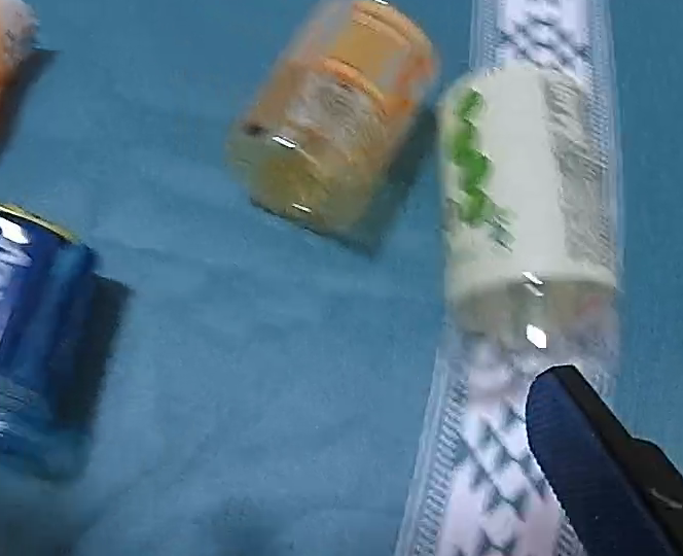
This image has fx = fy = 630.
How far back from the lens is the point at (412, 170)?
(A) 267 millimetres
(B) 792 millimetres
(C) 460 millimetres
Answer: (A)
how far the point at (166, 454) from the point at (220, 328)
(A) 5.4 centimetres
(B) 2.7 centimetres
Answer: (A)
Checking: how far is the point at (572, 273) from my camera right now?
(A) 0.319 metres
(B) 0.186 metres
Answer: (B)
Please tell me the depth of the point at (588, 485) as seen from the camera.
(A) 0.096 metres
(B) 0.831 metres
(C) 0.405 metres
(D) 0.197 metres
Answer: (A)
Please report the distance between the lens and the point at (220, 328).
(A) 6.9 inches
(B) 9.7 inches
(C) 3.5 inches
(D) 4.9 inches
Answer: (B)
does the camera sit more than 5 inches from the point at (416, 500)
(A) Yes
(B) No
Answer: (A)
